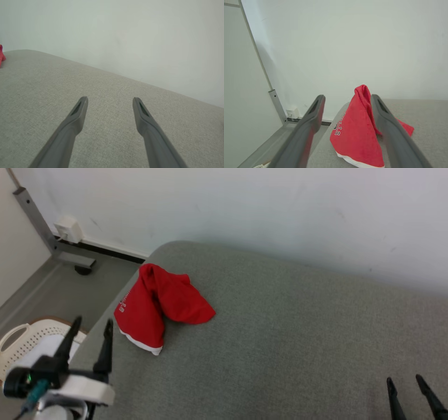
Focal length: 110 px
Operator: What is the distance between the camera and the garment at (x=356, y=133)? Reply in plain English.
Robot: I'd estimate 9.4 inches.
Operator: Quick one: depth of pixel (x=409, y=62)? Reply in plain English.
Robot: Roughly 22.4 inches.
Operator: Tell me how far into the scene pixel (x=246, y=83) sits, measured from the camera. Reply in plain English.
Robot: Estimated at 27.9 inches.
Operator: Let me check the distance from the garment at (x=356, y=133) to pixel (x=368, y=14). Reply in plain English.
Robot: I get 22.8 inches.
